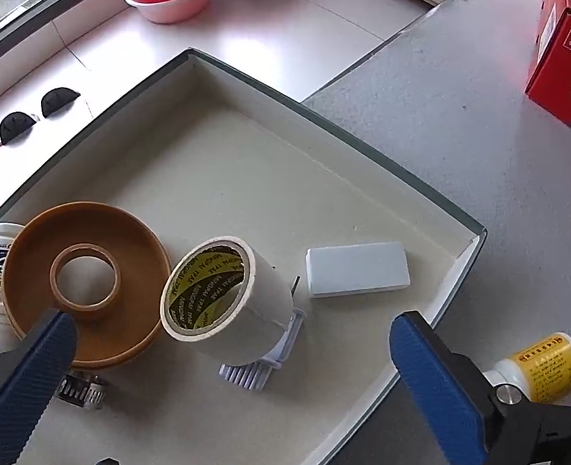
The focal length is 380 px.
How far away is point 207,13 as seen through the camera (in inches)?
43.99

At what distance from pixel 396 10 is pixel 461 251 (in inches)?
48.43

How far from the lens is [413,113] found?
9.33 inches

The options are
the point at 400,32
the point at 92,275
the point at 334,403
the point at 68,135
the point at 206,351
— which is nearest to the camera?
the point at 206,351

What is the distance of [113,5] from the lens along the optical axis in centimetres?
111.7

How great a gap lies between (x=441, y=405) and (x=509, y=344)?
5.10 inches

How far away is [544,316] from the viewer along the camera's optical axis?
181 millimetres

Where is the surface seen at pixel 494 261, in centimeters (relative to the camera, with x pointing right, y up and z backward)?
(12.2, -1.9, -19.5)

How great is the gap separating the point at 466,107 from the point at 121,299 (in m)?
0.252

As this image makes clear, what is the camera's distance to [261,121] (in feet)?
0.741

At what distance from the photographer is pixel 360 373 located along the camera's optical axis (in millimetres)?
170

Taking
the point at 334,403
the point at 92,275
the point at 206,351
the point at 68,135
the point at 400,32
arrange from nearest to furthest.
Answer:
the point at 206,351
the point at 334,403
the point at 92,275
the point at 400,32
the point at 68,135

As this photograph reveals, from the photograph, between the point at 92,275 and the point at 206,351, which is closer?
the point at 206,351

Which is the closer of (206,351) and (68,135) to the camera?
(206,351)

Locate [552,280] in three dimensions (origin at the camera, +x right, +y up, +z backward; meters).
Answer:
(0.166, -0.032, -0.190)

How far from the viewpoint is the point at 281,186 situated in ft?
0.695

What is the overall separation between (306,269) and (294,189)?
47mm

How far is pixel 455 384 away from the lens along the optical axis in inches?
3.06

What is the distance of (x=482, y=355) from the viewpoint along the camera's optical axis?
0.573 ft

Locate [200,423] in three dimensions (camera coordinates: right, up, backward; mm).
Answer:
(-37, -91, -159)

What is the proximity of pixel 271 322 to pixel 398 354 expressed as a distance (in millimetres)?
53

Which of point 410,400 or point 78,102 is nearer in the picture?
point 410,400

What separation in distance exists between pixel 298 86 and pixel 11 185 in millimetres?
753
